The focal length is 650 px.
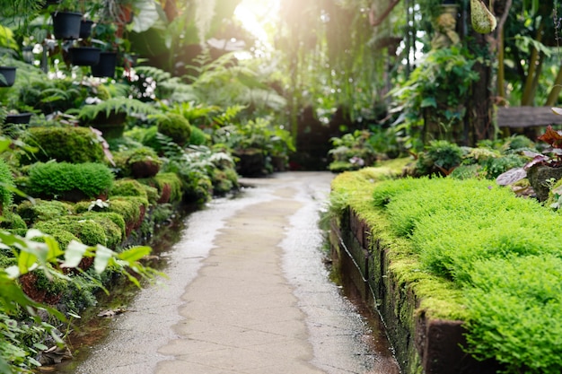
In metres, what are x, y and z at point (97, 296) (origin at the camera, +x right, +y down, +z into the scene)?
(-1.35, 0.80, 4.79)

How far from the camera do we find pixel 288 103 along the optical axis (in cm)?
1709

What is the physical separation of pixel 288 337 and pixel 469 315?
1.56 metres

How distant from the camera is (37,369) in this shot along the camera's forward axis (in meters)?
3.33

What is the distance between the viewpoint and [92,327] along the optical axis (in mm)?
4070

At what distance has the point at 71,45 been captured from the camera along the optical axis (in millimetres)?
8680

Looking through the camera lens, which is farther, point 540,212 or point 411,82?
point 411,82

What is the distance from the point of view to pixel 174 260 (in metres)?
6.06

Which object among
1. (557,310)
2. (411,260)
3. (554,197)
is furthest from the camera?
(554,197)

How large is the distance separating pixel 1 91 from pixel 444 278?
6.11m

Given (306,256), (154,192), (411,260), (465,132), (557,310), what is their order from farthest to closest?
(465,132)
(154,192)
(306,256)
(411,260)
(557,310)

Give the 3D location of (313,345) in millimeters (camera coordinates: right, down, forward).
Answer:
(188, 912, 3748)

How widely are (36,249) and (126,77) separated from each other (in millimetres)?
14043

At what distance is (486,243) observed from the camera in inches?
120

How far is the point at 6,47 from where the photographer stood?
8422 mm

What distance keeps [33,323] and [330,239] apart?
4.35 m

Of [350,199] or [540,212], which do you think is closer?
[540,212]

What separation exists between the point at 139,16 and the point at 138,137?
7.86 ft

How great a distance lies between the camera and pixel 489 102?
30.2 ft

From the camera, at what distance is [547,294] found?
244 centimetres

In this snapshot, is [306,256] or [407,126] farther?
[407,126]

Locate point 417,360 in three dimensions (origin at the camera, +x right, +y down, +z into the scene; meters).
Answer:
(0.60, 0.77, 2.90)

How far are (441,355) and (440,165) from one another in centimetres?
535
